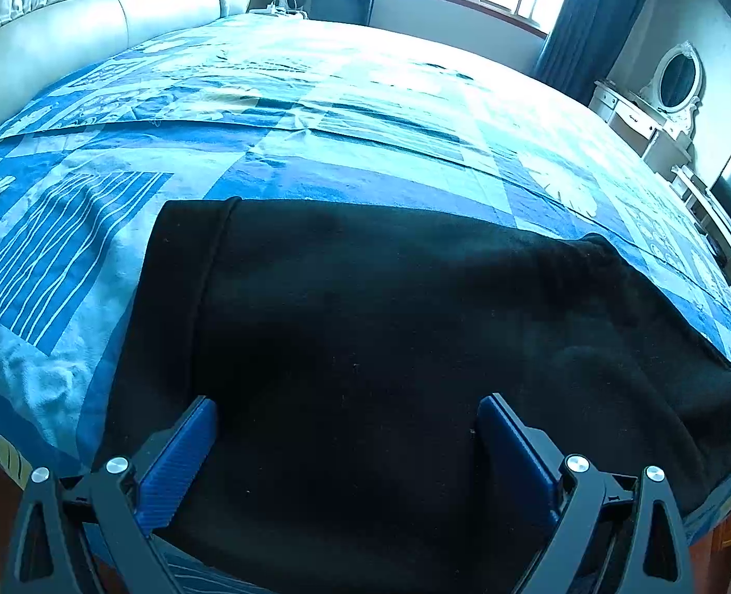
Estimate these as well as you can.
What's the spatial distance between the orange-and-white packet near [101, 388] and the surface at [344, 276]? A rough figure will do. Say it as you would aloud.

not in frame

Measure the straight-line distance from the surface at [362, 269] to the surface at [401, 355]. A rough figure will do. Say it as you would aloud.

four centimetres

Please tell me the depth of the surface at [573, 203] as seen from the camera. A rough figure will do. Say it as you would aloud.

thirty centimetres

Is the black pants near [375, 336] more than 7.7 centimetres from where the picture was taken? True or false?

true

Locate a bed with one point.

[297, 129]

